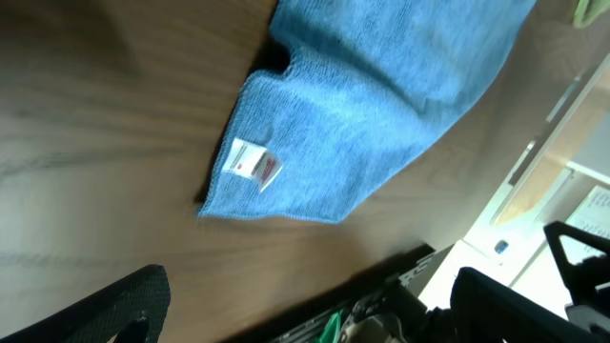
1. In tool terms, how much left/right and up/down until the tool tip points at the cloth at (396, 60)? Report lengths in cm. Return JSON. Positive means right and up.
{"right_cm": 6.6, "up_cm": 4.6}
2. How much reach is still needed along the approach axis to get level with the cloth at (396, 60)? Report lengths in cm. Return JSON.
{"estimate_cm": 17.0}
